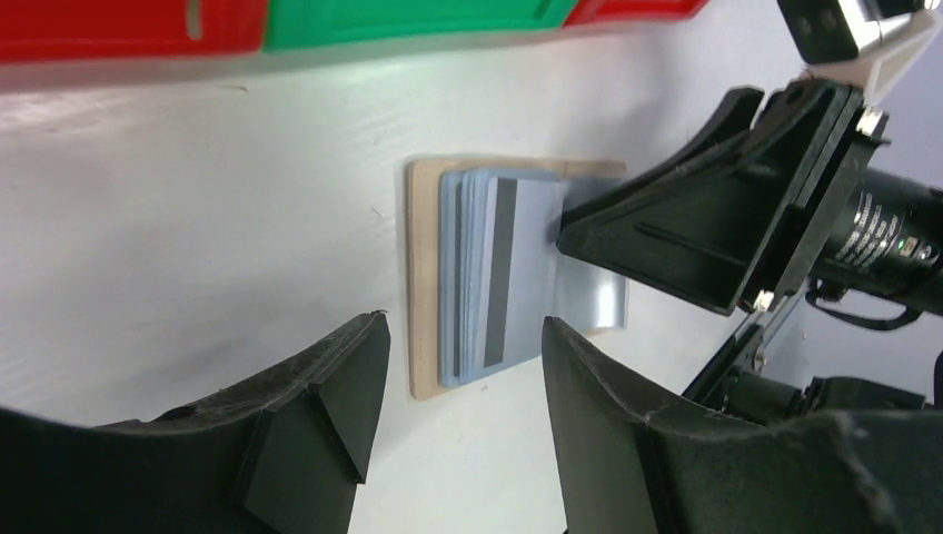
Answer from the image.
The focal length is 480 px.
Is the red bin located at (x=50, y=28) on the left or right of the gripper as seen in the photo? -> Measured against the claw, the red bin located at (x=50, y=28) lies left.
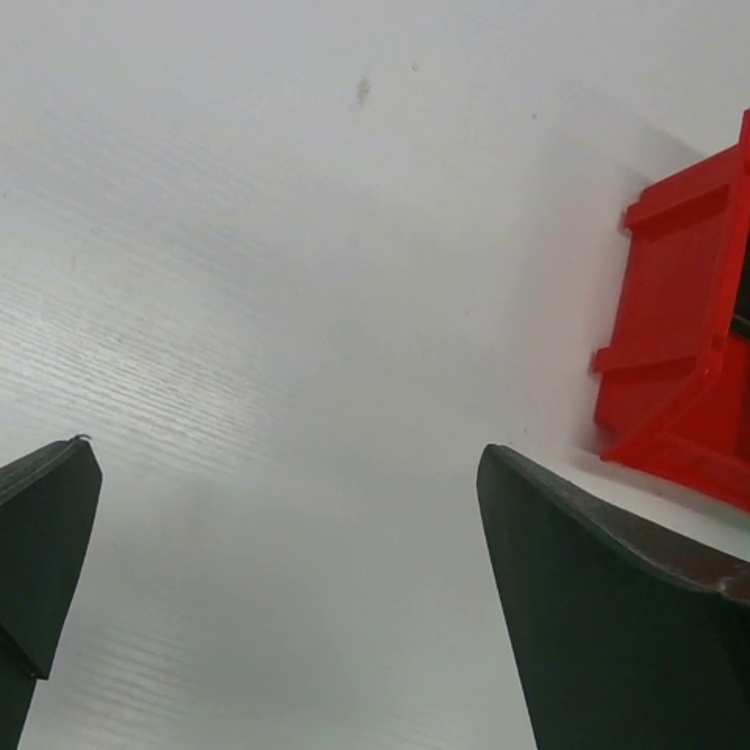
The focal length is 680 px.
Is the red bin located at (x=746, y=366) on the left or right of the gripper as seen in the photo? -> Measured against the claw, the red bin located at (x=746, y=366) lies right.
